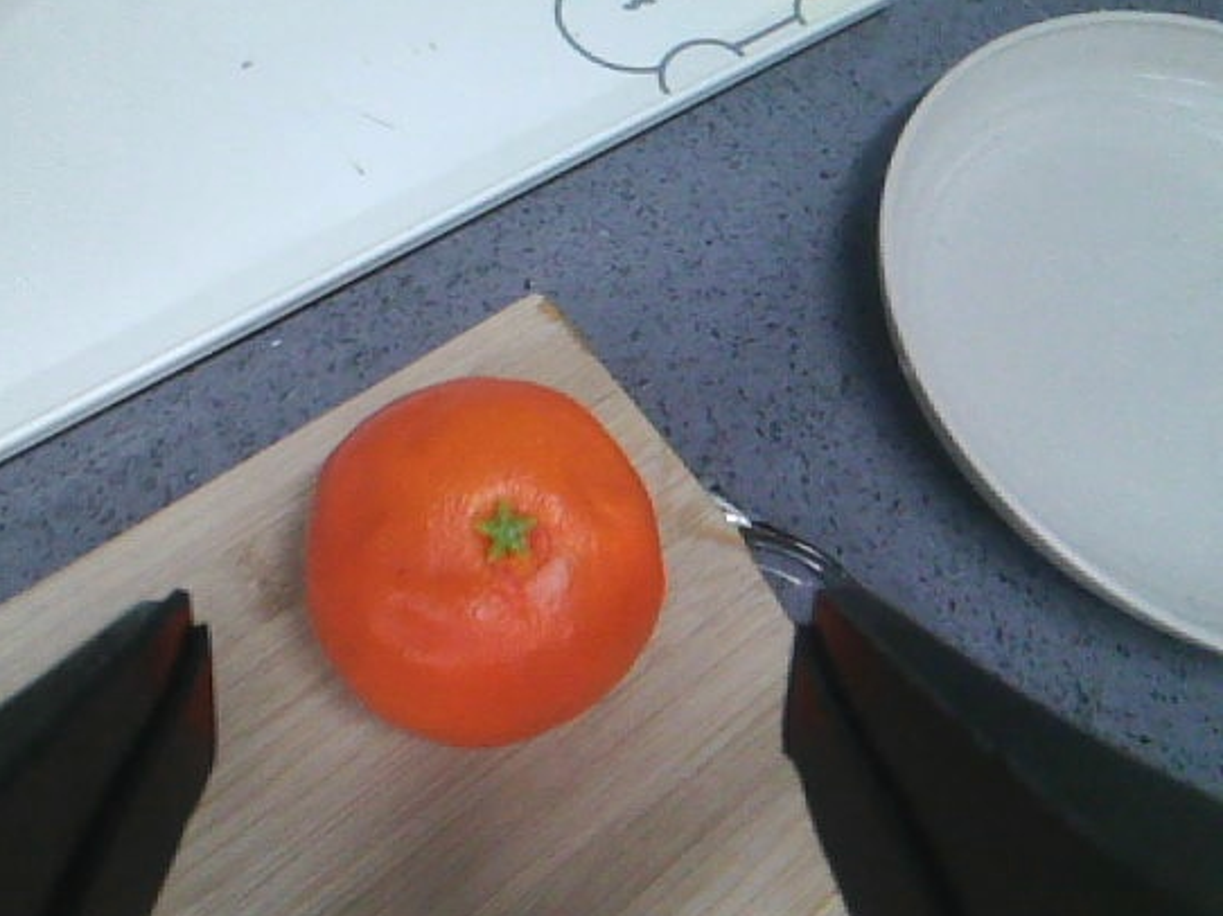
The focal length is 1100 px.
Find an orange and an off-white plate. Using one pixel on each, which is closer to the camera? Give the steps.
Orange: pixel (488, 576), depth: about 19.6 cm
Off-white plate: pixel (1054, 177), depth: about 33.0 cm
Comparison: 19.6 < 33.0
Answer: orange
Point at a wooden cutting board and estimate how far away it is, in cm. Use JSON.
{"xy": [623, 853], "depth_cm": 22.9}
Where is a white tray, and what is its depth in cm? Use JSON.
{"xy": [163, 129], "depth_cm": 30.8}
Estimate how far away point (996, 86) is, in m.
0.325
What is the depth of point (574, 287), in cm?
30.3
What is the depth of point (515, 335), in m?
0.277
